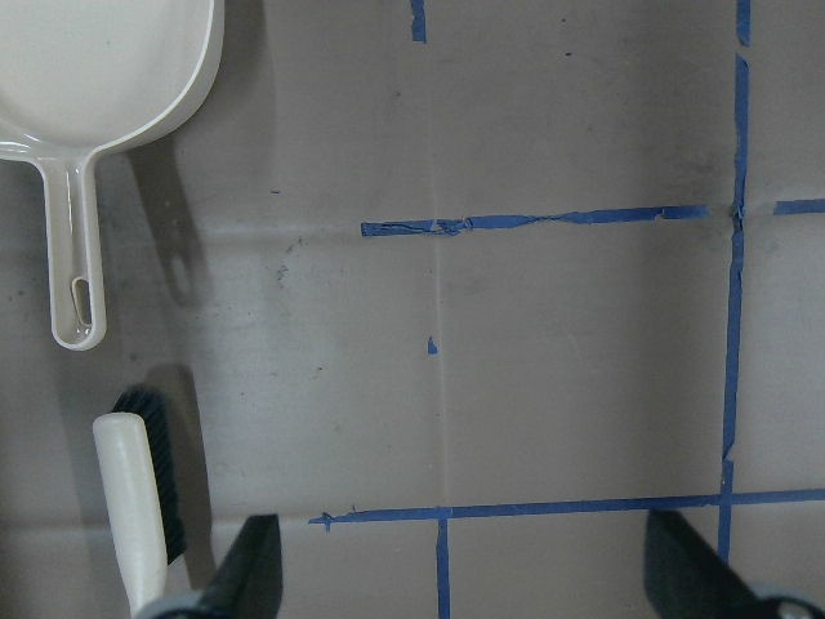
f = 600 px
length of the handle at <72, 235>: 0.126 m
